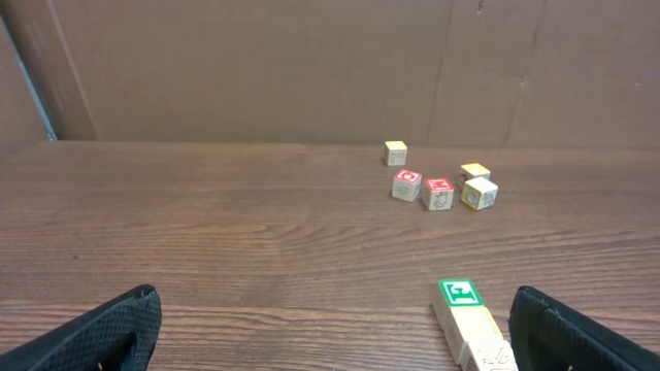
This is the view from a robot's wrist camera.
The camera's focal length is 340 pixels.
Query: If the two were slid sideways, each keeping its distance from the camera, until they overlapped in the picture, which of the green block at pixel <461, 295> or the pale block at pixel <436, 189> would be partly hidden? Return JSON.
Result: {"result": "the pale block"}
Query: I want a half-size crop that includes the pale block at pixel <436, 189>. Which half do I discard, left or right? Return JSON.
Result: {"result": "left"}
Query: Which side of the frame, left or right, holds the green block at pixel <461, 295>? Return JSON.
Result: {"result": "right"}
